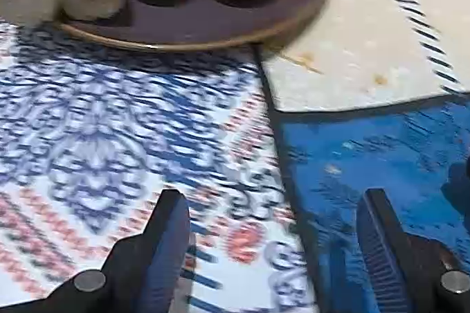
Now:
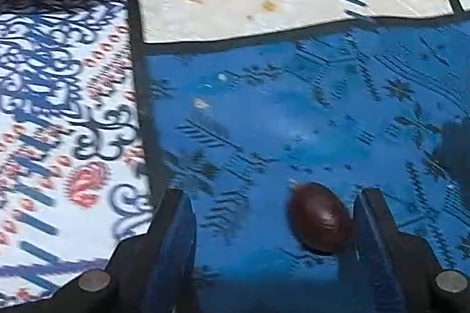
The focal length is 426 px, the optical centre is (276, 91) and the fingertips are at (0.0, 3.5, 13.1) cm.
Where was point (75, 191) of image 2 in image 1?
[234, 248]
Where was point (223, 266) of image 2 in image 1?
[364, 310]
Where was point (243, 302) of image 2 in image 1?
out of view
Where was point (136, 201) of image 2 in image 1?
[290, 257]
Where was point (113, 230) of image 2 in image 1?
[270, 283]
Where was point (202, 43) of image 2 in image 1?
[327, 113]
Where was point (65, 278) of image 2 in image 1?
out of view
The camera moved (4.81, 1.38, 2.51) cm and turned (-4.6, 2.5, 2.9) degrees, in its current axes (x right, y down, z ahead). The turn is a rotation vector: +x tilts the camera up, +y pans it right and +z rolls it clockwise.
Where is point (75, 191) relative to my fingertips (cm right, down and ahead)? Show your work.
Same point in image 1: (234, 248)
Lens distortion: too large to triangulate
Depth by eye ≈ 12.9 cm
Right of the camera ≈ -6.8 cm
Down from the camera ≈ 3.4 cm
Offset = (right, down, depth) - fingertips = (-6.8, 3.4, 12.9) - (0.0, 3.5, 13.1) = (-6.8, -0.1, -0.2) cm
Would closing now pinch that exact spot? no
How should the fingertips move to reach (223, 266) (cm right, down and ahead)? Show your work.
Same point in image 1: (364, 310)
Lens distortion: too large to triangulate
Depth by eye ≈ 12.8 cm
Right of the camera ≈ -1.7 cm
Down from the camera ≈ 5.6 cm
Offset = (right, down, depth) - fingertips = (-1.7, 5.6, 12.8) - (0.0, 3.5, 13.1) = (-1.7, 2.1, -0.3) cm
Would closing now pinch that exact spot? no
